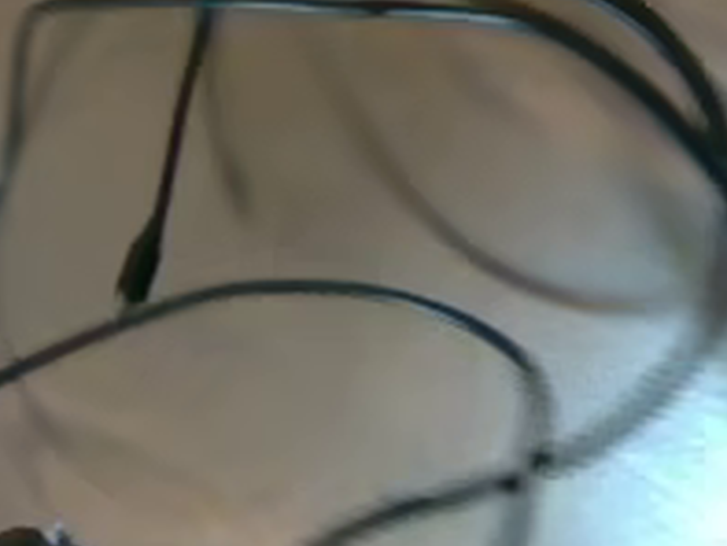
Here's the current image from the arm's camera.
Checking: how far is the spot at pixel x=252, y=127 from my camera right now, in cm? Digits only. 41.2
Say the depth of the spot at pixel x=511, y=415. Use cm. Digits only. 36.3
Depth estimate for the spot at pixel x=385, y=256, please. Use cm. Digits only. 38.4
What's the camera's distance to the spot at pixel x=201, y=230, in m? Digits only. 0.440
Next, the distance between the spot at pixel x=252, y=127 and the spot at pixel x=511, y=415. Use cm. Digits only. 13.1
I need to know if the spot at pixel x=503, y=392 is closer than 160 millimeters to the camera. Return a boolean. false
